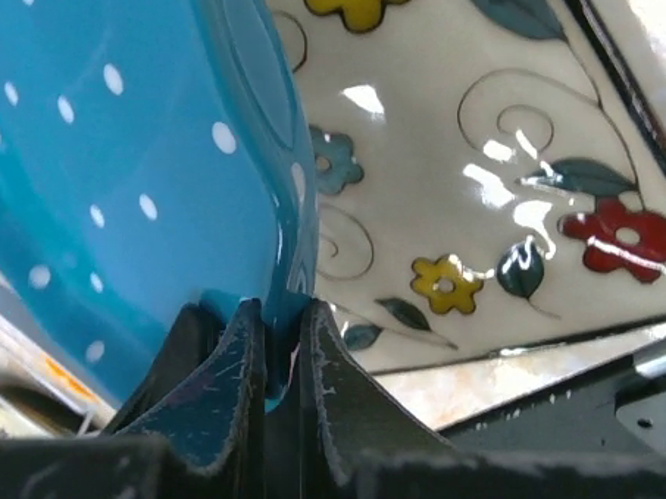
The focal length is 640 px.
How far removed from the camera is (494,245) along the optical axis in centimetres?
26.9

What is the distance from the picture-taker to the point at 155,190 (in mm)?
173

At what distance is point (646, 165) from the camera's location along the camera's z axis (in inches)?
8.35

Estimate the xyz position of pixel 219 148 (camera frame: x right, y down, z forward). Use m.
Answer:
(-0.026, -0.023, 0.145)

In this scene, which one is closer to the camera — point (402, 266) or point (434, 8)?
point (434, 8)

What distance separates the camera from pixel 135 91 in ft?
0.52

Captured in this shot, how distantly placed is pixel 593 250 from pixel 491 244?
40mm

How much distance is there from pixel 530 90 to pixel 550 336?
4.57 inches

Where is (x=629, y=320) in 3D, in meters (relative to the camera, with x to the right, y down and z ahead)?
(0.118, 0.028, 0.259)

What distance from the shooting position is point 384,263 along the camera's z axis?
0.986ft

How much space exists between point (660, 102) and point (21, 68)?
20.9 centimetres

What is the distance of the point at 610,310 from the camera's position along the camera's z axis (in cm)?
26.1

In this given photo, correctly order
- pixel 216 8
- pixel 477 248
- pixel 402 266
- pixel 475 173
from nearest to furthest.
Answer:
pixel 216 8 → pixel 475 173 → pixel 477 248 → pixel 402 266

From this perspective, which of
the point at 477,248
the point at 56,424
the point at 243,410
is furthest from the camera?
the point at 56,424

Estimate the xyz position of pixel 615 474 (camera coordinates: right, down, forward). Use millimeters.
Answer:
(15, 12, 34)

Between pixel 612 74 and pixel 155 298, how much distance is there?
158mm

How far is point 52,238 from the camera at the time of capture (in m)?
0.23

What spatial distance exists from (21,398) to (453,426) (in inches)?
16.62

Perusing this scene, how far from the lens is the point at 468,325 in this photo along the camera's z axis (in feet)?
0.98

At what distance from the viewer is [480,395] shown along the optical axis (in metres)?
0.36

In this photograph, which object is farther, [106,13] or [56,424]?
[56,424]

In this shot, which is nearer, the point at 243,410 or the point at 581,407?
the point at 243,410

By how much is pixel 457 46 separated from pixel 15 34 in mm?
142
